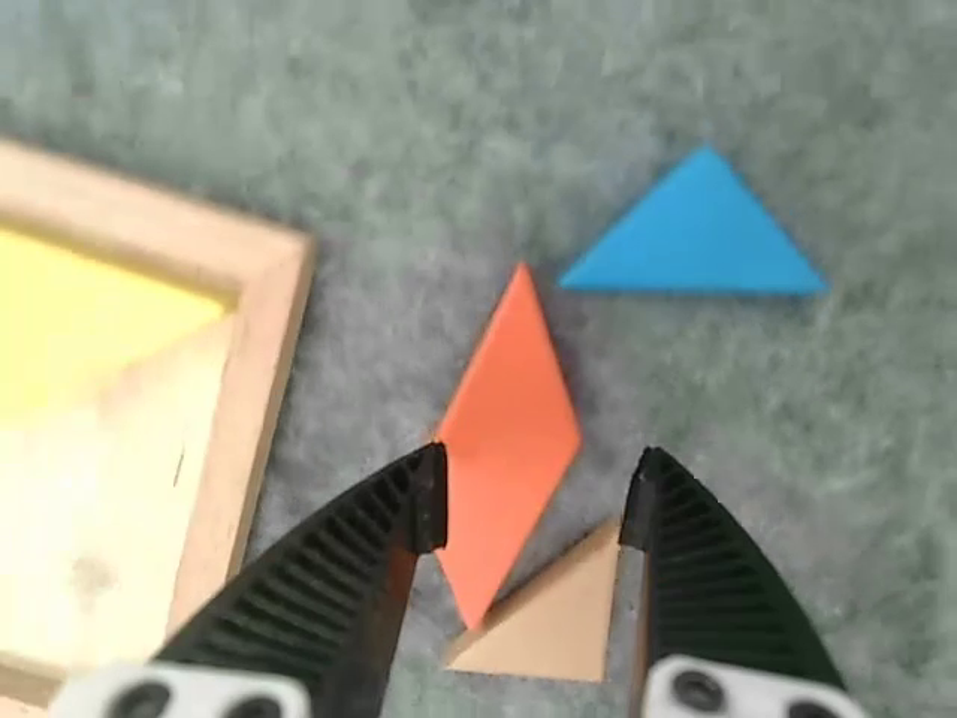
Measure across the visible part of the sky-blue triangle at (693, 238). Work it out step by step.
True size: about 2.5 cm
Edge pixels: (692, 294), (695, 150)
Apparent size = sqrt((695 - 692)^2 + (294 - 150)^2) = 144 px
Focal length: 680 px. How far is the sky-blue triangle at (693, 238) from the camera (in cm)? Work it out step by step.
Distance = focal length * true size / apparent size = 680 * 2.5 / 144 = 11.8 cm
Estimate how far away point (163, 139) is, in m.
0.127
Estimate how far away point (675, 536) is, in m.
0.100
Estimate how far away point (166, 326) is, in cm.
12.6
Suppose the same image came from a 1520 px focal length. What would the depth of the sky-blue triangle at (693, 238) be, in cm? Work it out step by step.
Distance = focal length * true size / apparent size = 1520 * 2.5 / 144 = 26.4 cm
